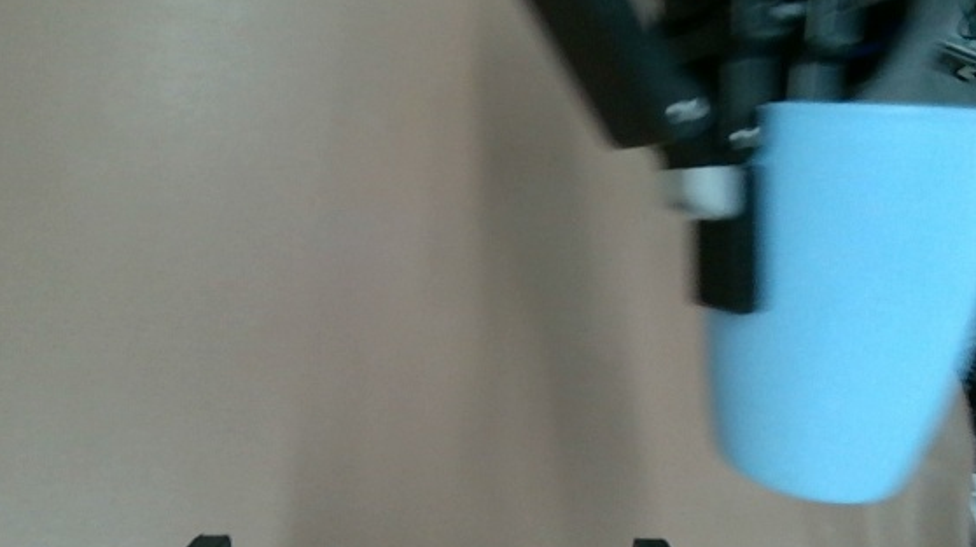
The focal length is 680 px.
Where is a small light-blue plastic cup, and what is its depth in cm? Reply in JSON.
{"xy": [889, 200], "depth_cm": 15.9}
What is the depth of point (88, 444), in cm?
43.1
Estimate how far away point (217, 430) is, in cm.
46.2
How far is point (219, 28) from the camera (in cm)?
60.4
